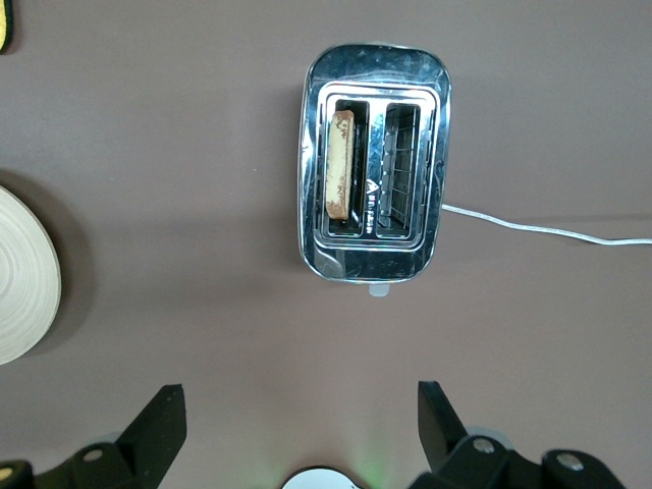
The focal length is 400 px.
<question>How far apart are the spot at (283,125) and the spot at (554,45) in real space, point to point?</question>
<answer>approx. 40.6 centimetres</answer>
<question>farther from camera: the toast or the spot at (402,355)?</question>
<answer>the spot at (402,355)</answer>
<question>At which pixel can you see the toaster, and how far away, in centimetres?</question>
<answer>(408,260), 42.9 centimetres</answer>
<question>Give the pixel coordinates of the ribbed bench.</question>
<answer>I can't see the ribbed bench here.</answer>
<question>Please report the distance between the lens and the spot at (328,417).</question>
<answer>approx. 68.1 centimetres</answer>
